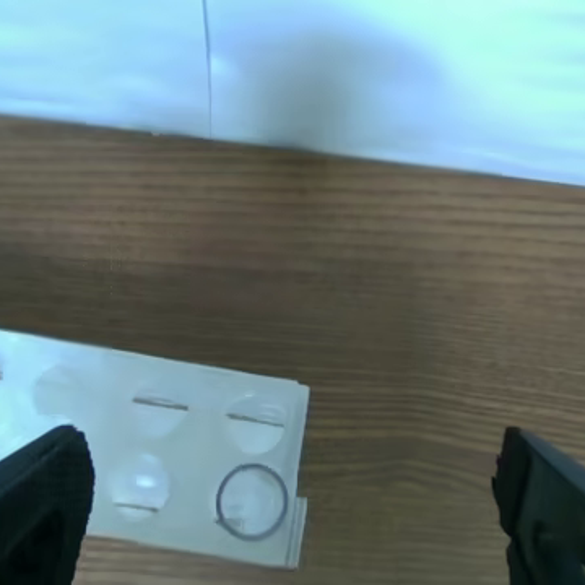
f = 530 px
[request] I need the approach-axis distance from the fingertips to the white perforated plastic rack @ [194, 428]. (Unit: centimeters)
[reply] approximately 4.8 cm
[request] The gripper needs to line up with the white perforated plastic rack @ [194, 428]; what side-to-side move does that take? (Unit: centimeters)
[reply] 3.5 cm to the left
